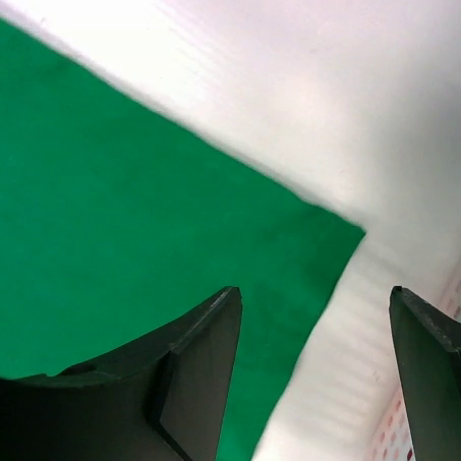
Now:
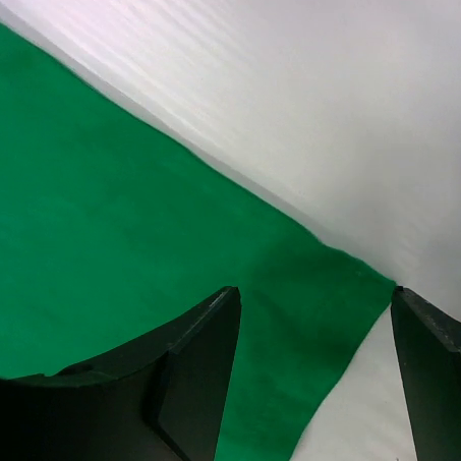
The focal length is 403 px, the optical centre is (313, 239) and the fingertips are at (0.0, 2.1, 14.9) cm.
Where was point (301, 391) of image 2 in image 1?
[296, 322]
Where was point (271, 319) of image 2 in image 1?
[268, 263]
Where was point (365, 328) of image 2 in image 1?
[342, 265]
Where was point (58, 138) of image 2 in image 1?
[89, 130]
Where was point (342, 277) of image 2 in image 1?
[320, 225]
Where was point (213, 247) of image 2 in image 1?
[220, 209]
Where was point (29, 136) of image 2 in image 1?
[65, 130]
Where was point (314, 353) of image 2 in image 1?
[304, 289]
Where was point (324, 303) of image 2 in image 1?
[309, 247]
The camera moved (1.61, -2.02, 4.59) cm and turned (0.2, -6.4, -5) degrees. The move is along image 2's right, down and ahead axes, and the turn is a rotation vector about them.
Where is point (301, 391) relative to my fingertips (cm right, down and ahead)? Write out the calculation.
Same point in image 1: (296, 322)
Lens distortion: small
Corrected for the turn = (296, 322) rotated by (-0.2, 6.4, 5) degrees = (334, 324)
Shift in y = 324 - 391 = -67 px
Pixels from centre = 324 - 239 = 85 px
Depth = (focal length · move down - pixels from centre · move ahead) / shift = (403 · (-2.02) - 85 · 4.59) / (-67) = (-814.06 - 390.15) / (-67) = -1204.21 / (-67) = 18.0 cm
Right of the camera = (x - centre x) · depth / focal length = (301 - 313) · 18.0 / 403 = -0.5 cm
Down from the camera = (y - centre y) · depth / focal length = (391 - 239) · 18.0 / 403 = 6.8 cm
From the fingertips = (right, down, depth) - fingertips = (-0.5, 6.8, 18.0) - (0.0, 2.1, 14.9) = (-0.5, 4.7, 3.1) cm
Would closing now pinch that exact spot? no
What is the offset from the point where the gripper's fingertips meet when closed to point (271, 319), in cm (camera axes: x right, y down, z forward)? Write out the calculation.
Same point in image 1: (268, 263)
Lens distortion: small
Corrected for the turn = (268, 263) rotated by (-0.2, 6.4, 5) degrees = (311, 262)
Shift in y = 262 - 319 = -57 px
Pixels from centre = 262 - 239 = 23 px
Depth = (focal length · move down - pixels from centre · move ahead) / shift = (403 · (-2.02) - 23 · 4.59) / (-57) = (-814.06 - 105.57) / (-57) = -919.63 / (-57) = 16.1 cm
Right of the camera = (x - centre x) · depth / focal length = (271 - 313) · 16.1 / 403 = -1.7 cm
Down from the camera = (y - centre y) · depth / focal length = (319 - 239) · 16.1 / 403 = 3.2 cm
From the fingertips = (right, down, depth) - fingertips = (-1.7, 3.2, 16.1) - (0.0, 2.1, 14.9) = (-1.7, 1.1, 1.2) cm
Would closing now pinch that exact spot? maybe
